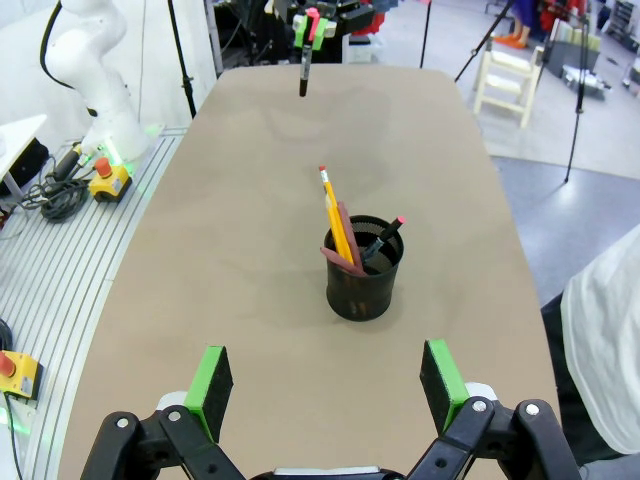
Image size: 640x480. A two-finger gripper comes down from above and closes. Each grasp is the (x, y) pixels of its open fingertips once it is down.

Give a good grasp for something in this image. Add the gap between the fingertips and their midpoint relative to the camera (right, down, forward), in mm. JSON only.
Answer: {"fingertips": [[308, 261], [357, 222]], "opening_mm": 75, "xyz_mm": [14, -10, 388]}

